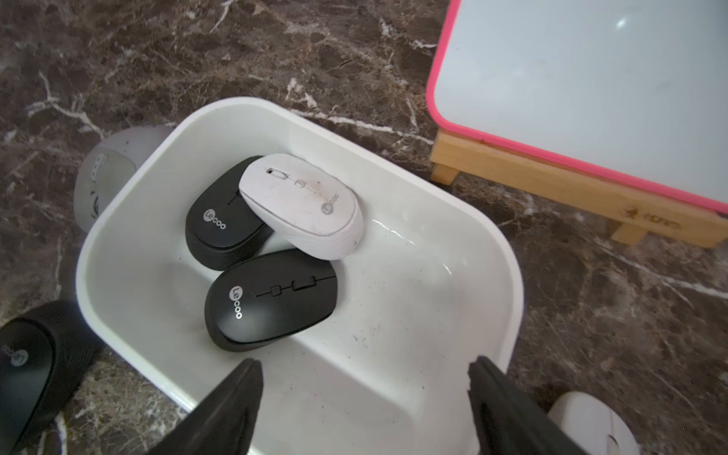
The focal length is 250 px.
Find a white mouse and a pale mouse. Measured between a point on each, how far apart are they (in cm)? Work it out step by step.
White mouse: pixel (303, 205), depth ≈ 18.1 cm
Pale mouse: pixel (591, 425), depth ≈ 16.2 cm
Gap across the image ≈ 23.0 cm
Depth gap = 18.1 − 16.2 = 1.9 cm
Straight-line distance = √(gap across the image² + depth gap²) = √(23.0² + 1.9²) = 23.1 cm
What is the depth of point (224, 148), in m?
0.206
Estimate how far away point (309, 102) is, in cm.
26.5
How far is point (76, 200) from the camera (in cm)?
21.3
